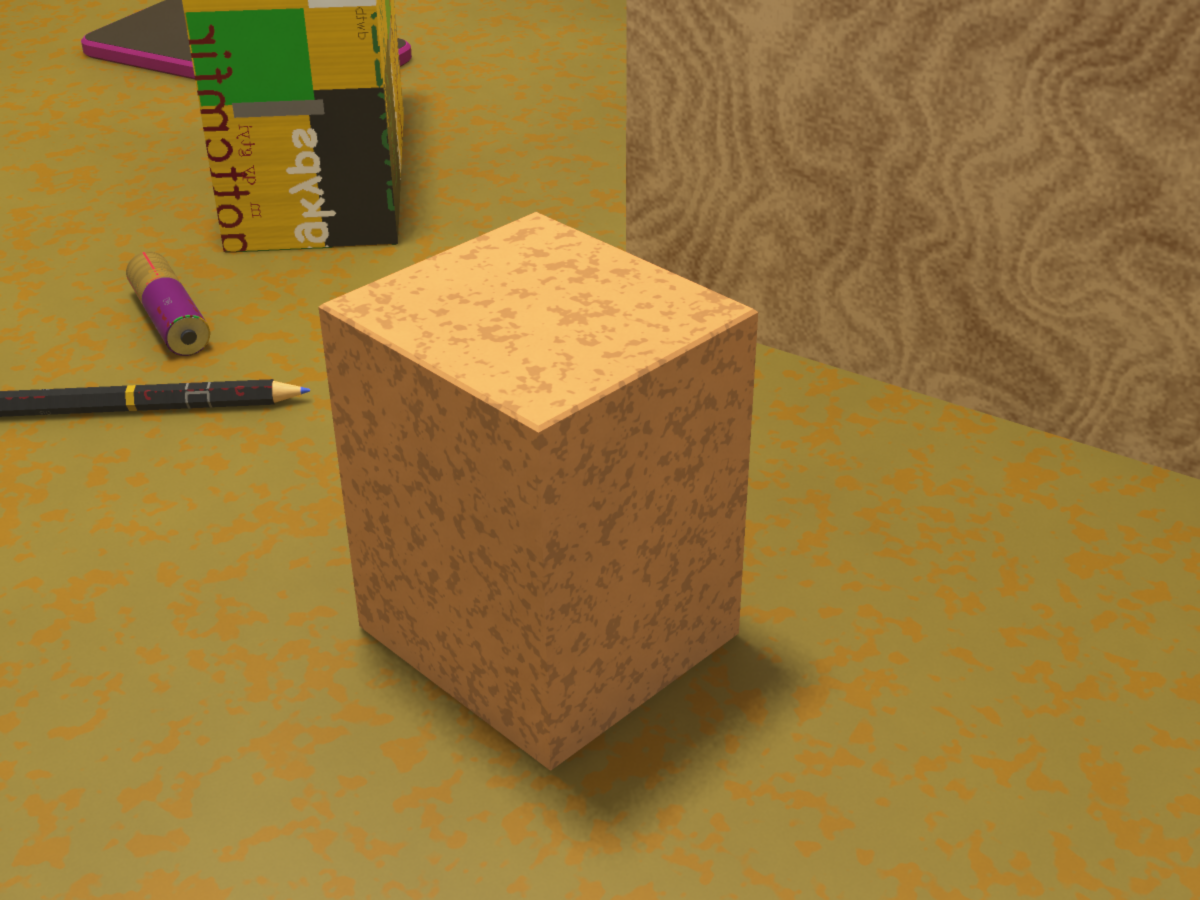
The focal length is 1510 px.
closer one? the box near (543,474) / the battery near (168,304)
box
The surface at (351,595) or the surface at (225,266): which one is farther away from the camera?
surface at (225,266)
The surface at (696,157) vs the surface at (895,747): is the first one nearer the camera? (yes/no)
No
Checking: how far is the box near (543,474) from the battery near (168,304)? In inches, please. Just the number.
9.2
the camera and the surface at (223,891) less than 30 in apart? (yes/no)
Yes
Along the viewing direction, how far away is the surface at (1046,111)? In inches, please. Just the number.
15.4
